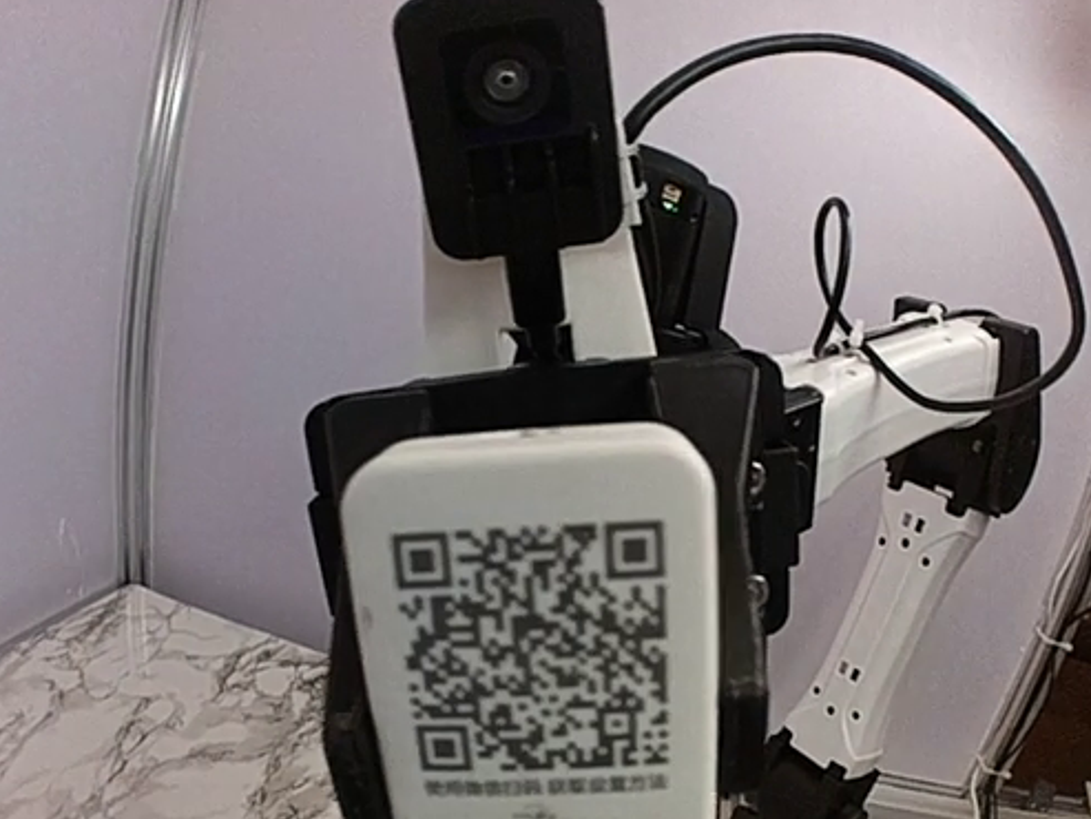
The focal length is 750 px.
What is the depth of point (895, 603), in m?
0.435
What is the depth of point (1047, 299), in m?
0.549
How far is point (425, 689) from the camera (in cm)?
7.2
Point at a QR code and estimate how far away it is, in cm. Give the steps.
Position in the image: (536, 649)
Edge pixels: (406, 656), (665, 645)
Span in the image = sqrt((665 - 406)^2 + (656 - 645)^2) = 259 px
Real span: about 2.5 cm
Distance = focal length * real span / span in the image = 750 * 2.5 / 259 = 7.2 cm
